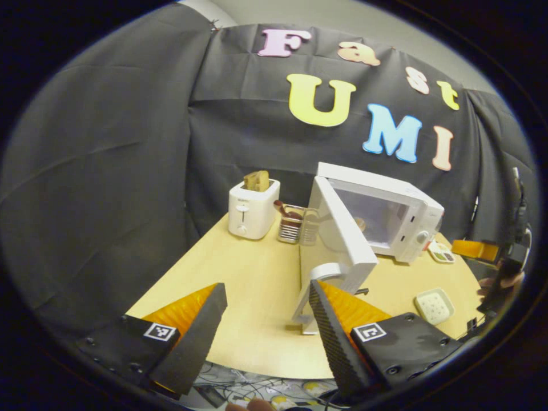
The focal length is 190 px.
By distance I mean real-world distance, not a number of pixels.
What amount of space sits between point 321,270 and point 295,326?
226 millimetres

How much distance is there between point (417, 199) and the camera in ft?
1.44

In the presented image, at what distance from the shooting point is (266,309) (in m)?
0.35

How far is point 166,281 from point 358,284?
1.443 feet

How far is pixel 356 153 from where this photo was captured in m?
0.84

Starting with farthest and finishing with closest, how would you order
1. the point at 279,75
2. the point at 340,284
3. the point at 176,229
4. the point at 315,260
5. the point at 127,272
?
the point at 176,229 > the point at 279,75 > the point at 127,272 > the point at 315,260 > the point at 340,284

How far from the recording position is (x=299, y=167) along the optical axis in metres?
0.91

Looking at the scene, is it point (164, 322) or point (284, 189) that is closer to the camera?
point (164, 322)

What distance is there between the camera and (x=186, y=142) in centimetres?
81.3

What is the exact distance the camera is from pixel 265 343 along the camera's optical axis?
0.26 meters

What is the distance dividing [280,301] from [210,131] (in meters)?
0.91

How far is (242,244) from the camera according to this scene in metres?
0.59

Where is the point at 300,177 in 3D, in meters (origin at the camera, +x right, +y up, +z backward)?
(0.138, 0.163, -0.926)

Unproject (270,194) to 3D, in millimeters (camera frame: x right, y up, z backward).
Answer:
(-12, 40, -602)

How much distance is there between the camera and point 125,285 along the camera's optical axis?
51.5 centimetres

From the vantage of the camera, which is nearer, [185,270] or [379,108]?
[185,270]

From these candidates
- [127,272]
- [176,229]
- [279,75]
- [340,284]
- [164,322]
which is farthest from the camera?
[176,229]

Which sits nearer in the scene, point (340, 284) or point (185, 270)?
point (340, 284)

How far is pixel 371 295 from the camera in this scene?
0.40 metres

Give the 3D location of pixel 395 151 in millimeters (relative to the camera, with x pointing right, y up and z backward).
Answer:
(680, 341, -803)

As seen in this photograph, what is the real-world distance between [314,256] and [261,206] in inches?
10.50

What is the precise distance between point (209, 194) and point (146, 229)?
43.2 centimetres

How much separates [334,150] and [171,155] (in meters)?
0.80
